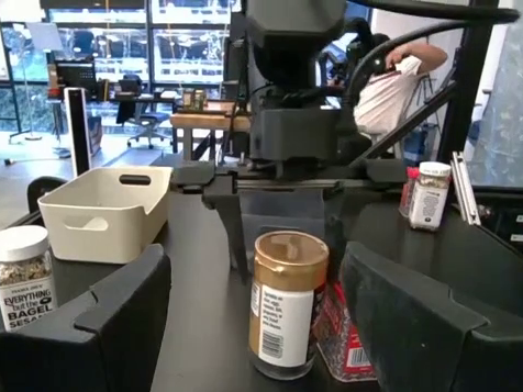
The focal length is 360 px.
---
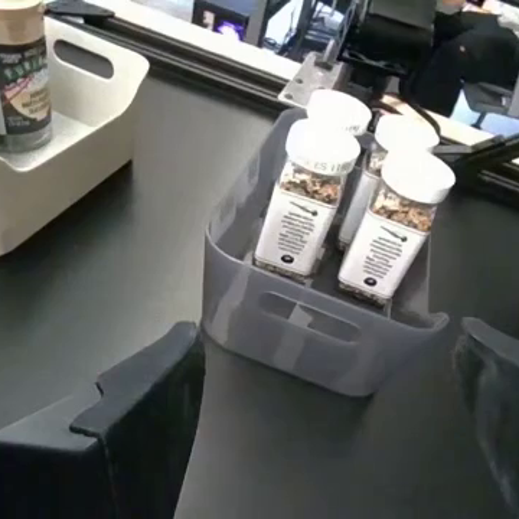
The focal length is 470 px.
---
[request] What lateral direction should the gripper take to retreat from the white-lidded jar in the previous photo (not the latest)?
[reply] right
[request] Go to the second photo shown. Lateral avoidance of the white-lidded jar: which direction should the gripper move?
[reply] left
